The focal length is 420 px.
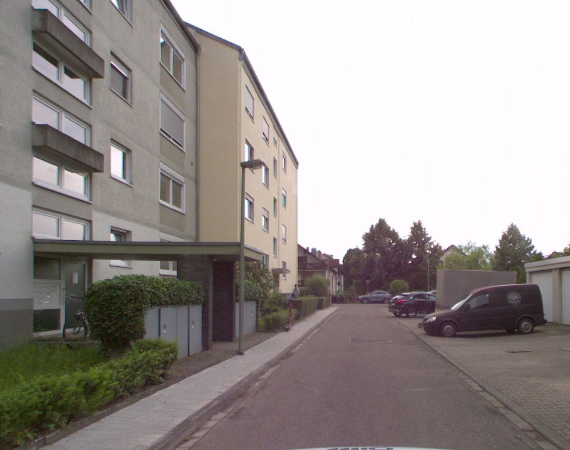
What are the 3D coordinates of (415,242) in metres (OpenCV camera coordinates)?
(17.57, 2.18, 53.98)

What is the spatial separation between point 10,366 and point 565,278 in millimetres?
16976

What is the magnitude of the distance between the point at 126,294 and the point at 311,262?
6223cm

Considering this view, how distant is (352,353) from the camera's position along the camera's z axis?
377 inches

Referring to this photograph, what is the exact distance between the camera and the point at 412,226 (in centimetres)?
5546

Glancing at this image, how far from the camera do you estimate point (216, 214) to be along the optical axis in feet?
69.3

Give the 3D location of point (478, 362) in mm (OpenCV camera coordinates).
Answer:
(3975, 2756, 7773)

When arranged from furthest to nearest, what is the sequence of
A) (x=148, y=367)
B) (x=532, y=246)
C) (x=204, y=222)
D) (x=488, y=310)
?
(x=532, y=246)
(x=204, y=222)
(x=488, y=310)
(x=148, y=367)

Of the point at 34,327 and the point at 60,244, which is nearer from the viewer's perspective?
the point at 34,327

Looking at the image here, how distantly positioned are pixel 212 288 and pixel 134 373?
4797 millimetres

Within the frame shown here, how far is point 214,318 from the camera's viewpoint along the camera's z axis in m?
12.1

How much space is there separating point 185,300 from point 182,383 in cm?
264

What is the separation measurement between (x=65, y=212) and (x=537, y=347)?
506 inches

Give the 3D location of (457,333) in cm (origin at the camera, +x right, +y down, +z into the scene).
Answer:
(650, 400, 1452)

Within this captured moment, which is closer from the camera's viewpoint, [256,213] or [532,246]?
[256,213]

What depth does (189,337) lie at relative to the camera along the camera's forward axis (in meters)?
9.23

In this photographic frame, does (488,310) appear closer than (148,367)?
No

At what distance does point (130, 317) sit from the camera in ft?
24.0

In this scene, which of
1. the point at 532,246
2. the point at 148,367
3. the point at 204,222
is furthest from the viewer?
the point at 532,246

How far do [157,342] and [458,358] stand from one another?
6.15 metres

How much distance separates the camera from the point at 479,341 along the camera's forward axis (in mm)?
11344

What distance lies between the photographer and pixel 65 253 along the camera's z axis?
1116 centimetres

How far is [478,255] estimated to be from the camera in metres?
37.5
